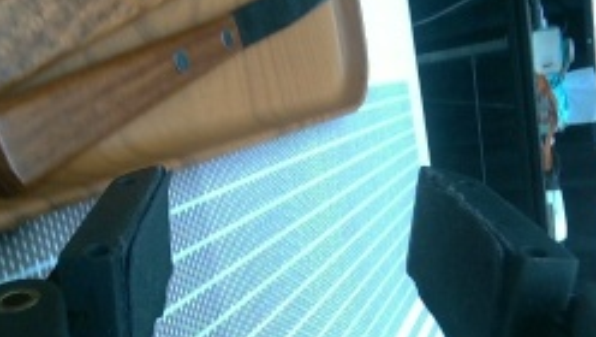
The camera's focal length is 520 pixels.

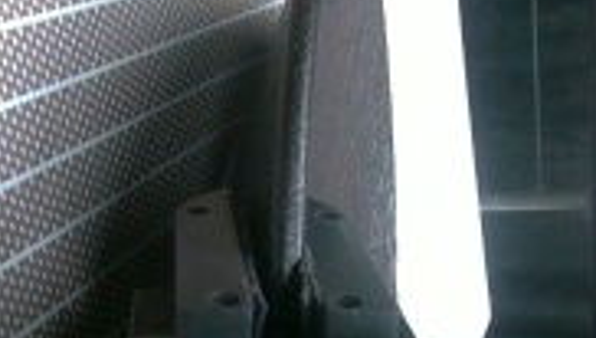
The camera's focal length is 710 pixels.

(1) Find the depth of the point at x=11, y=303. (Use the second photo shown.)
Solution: 119 mm
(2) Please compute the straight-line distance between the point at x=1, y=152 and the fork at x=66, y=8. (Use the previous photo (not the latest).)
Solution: 35 mm
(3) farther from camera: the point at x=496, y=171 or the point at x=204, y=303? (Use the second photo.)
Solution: The point at x=496, y=171
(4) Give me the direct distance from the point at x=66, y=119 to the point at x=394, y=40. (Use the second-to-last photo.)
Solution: 324 mm
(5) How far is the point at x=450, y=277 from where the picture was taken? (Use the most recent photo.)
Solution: 405 mm
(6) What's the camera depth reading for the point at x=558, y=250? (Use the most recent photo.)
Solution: 1728 mm
